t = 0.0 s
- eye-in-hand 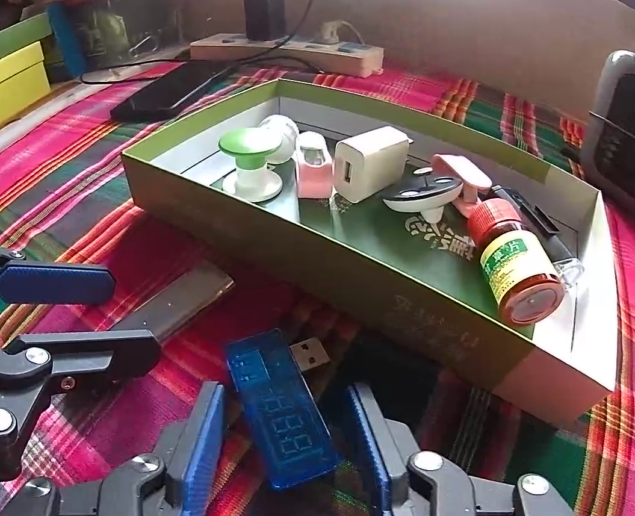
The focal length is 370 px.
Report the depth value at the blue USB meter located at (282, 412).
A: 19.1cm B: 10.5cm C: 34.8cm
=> B
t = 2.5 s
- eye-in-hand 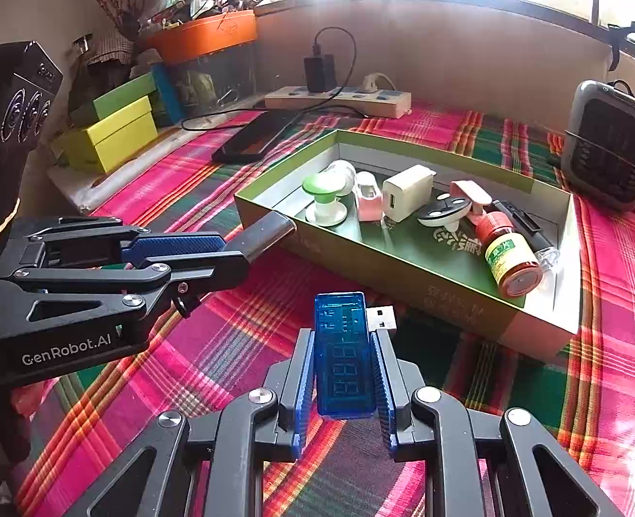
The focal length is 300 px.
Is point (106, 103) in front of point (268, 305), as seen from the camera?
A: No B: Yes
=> A
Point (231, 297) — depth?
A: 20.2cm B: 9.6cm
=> A
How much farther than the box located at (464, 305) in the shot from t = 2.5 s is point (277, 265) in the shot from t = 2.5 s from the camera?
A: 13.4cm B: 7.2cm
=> B
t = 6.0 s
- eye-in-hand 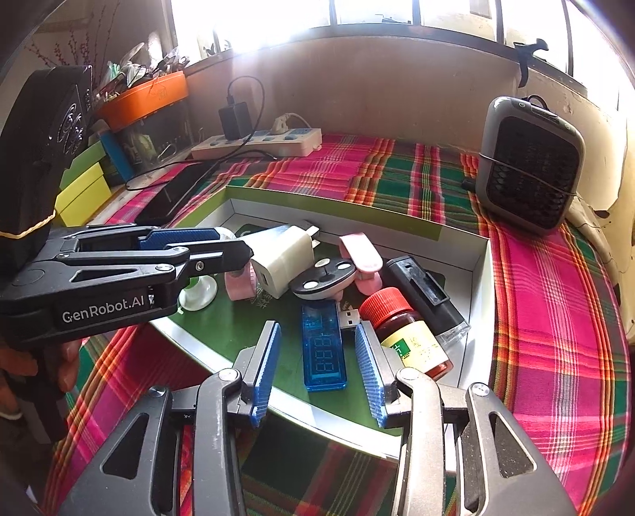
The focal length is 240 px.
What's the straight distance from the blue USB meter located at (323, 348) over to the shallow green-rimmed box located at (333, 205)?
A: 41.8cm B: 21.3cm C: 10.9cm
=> C
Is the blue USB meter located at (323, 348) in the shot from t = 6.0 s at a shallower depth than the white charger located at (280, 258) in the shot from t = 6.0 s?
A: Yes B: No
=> A
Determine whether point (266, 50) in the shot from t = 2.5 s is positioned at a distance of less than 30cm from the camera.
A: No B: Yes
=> A
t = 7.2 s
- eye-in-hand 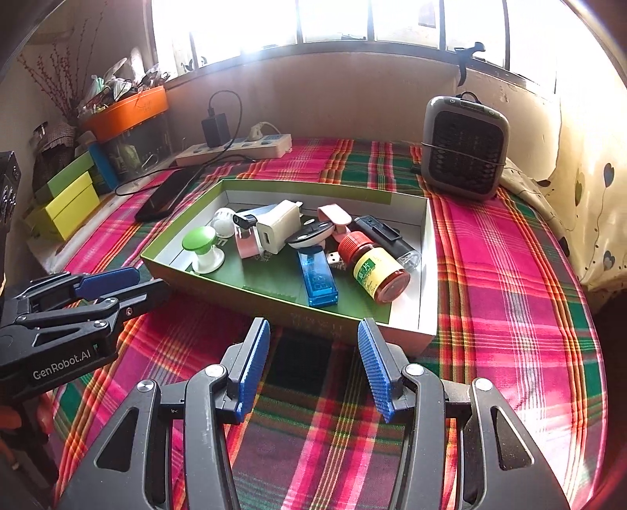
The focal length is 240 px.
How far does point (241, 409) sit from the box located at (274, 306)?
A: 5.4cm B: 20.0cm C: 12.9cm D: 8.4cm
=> D
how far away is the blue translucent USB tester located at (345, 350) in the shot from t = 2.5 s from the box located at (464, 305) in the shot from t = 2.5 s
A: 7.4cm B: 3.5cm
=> A
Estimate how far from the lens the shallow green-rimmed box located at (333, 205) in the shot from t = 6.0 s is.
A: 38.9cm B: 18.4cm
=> B
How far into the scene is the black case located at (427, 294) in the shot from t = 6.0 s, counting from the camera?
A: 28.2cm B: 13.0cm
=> B
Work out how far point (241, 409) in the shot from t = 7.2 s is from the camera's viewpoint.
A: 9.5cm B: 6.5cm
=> B
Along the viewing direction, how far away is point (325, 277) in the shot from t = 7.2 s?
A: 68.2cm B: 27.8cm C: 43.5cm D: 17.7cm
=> D
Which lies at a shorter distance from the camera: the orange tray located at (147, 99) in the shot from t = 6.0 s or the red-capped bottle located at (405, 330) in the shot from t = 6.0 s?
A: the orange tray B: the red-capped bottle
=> B
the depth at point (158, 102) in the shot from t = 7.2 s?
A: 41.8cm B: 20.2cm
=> A
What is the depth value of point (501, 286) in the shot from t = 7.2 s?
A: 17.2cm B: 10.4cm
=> A
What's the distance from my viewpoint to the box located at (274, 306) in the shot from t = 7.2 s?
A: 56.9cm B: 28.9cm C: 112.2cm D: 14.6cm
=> D
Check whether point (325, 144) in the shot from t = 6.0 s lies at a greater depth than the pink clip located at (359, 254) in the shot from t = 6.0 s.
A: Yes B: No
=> A
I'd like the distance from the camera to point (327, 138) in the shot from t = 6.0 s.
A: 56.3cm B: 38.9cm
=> B
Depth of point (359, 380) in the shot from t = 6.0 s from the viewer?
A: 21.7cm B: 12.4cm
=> B
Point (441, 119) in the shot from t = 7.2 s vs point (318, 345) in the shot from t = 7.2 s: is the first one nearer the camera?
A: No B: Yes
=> A
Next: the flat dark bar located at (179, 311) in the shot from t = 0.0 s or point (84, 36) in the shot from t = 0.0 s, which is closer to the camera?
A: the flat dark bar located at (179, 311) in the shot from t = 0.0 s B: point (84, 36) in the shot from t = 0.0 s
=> A
